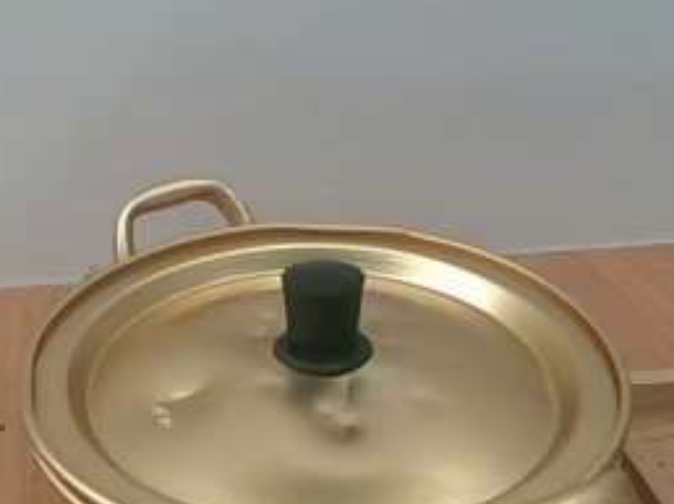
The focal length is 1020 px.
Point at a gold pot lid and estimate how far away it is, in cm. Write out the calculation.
Location: (210, 403)
Endpoints: (45, 327), (605, 466)
Size in the image = sqrt((605 - 45)**2 + (466 - 327)**2) = 577 px
Physical size ~ 16.5 cm
Depth = focal length * physical size / size in the image = 1020 * 16.5 / 577 = 29.2 cm
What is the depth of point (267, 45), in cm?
44.4
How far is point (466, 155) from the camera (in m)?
0.483
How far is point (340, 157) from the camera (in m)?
0.476
